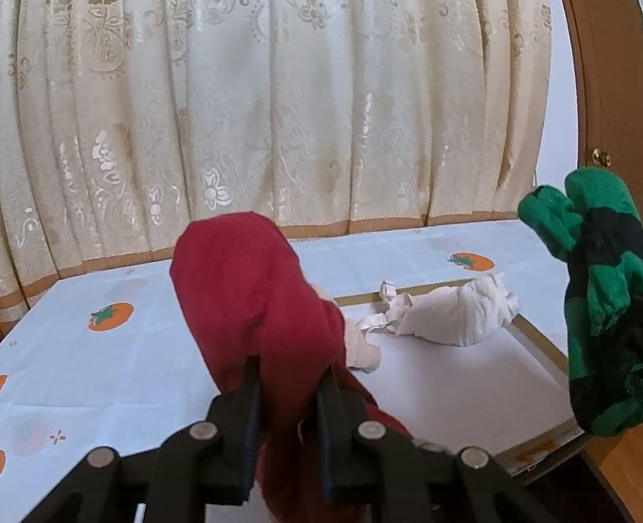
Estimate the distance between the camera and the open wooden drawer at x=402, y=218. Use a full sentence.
I don't see an open wooden drawer.
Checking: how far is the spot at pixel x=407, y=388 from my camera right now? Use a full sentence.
From where the picture was taken, the spot at pixel x=407, y=388 is about 29.7 cm away.
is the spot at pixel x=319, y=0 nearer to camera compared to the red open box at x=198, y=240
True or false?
I don't see the red open box anywhere in the frame.
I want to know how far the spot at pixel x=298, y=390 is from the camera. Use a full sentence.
Measured from the camera, the spot at pixel x=298, y=390 is 9.8 cm away.
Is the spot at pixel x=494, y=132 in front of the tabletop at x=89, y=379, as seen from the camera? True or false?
false
